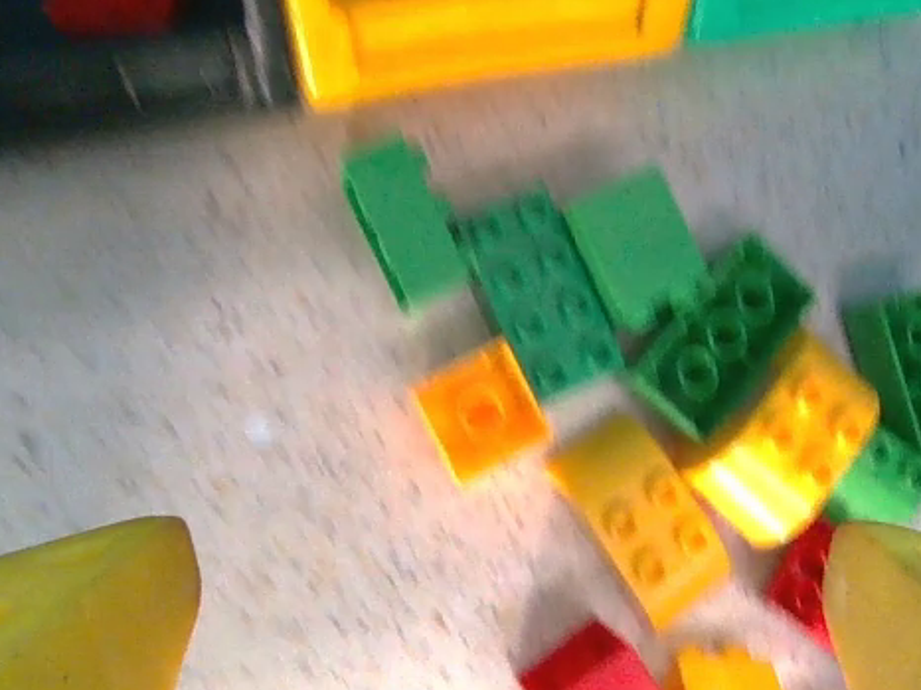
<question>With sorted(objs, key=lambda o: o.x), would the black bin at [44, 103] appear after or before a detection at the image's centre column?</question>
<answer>before</answer>
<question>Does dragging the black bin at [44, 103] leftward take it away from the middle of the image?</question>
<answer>yes</answer>
